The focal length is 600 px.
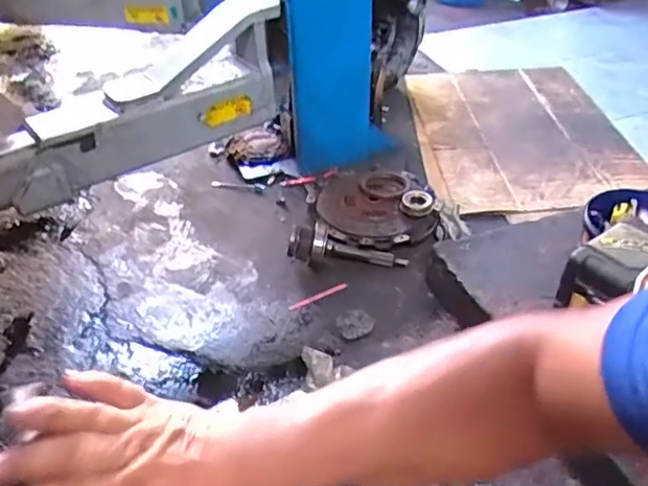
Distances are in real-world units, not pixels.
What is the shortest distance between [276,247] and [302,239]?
0.337 ft

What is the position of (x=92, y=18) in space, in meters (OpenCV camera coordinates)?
(-0.563, -0.547, 1.488)

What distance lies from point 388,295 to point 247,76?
1.557 feet

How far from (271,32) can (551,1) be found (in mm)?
1645

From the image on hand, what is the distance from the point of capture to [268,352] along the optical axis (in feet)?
3.473

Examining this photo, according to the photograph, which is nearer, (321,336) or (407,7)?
(321,336)

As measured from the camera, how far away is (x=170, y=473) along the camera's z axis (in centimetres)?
36.8

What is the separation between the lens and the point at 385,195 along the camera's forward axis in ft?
4.294

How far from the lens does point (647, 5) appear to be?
215.2cm

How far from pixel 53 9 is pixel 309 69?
27.55 inches

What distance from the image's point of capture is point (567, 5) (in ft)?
7.457

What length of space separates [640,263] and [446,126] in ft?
3.073

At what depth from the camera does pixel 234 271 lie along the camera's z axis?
1.229 meters

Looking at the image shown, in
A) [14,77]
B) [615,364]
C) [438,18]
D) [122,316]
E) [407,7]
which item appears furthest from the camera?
[438,18]

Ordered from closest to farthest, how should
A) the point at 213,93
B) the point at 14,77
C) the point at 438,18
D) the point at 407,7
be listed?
the point at 213,93
the point at 407,7
the point at 14,77
the point at 438,18

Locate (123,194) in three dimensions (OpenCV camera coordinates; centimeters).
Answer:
(-47.8, -11.5, 145.3)

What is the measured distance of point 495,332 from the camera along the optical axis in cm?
40.2

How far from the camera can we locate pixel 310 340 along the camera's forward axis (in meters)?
1.085

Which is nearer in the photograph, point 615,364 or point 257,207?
point 615,364

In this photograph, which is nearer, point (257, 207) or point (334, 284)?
point (334, 284)

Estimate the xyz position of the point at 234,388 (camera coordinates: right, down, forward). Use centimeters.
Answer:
(-15.1, 24.6, 101.8)

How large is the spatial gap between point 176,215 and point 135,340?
13.96 inches

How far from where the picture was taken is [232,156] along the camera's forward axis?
1541mm
